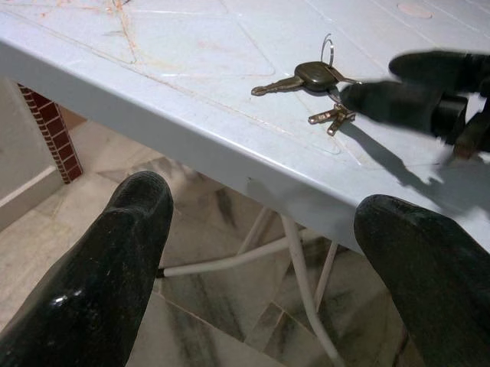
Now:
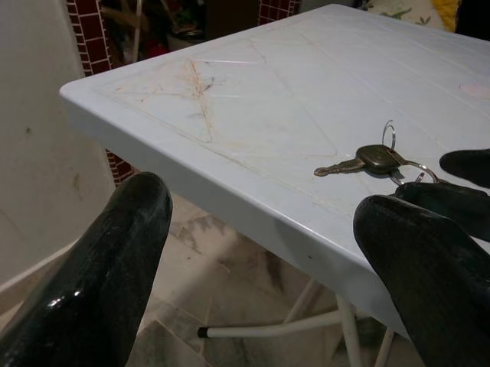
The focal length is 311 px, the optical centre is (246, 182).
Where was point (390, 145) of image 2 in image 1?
[328, 61]
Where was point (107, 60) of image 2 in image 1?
out of view
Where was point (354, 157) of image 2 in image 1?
[292, 75]
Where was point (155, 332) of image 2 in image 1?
hidden
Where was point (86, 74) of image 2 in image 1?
out of view
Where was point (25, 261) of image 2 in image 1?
out of view
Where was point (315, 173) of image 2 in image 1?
[253, 93]
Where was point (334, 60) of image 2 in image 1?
out of view
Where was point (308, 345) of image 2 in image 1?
[261, 271]
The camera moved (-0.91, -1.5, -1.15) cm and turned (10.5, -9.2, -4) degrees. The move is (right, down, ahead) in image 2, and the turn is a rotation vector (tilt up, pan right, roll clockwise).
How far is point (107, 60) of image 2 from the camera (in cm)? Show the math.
In image 1: out of view, so can't triangulate
Depth ≈ 71.4 cm
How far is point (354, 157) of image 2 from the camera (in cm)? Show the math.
In image 1: (292, 75)
Lens distortion: small
Corrected for the turn = (292, 75) rotated by (-10.5, 9.2, 4) degrees = (347, 138)
Shift in y = 138 - 157 = -19 px
Pixels from centre = 138 - 182 = -44 px
Depth = (focal length * move down - pixels from centre * move ahead) / shift = (311 * (-1.5) - (-44) * (-1.15)) / (-19) = (-466.5 - 50.6) / (-19) = -517.1 / (-19) = 27.2 cm
